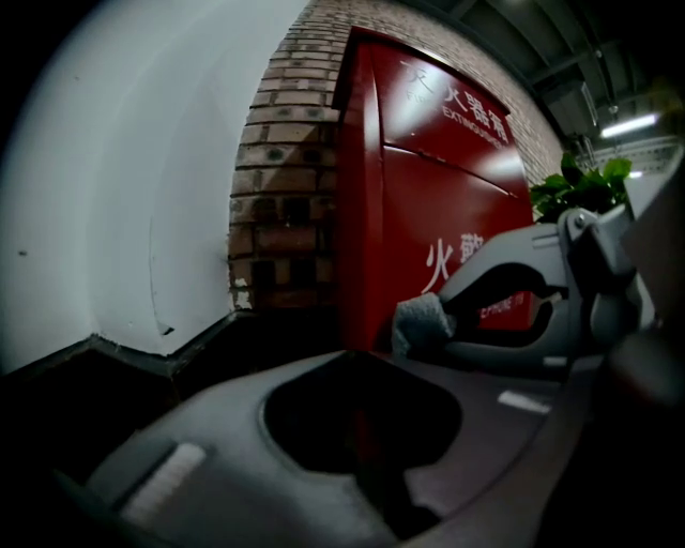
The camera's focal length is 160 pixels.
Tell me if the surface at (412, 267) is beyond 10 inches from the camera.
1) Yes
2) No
2
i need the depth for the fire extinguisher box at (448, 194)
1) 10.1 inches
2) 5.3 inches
2
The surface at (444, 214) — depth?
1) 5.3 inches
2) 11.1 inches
1
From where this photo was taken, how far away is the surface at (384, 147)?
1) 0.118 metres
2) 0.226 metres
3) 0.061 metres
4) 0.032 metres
1
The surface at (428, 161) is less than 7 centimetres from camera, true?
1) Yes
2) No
2
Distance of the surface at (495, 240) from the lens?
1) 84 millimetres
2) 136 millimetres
1
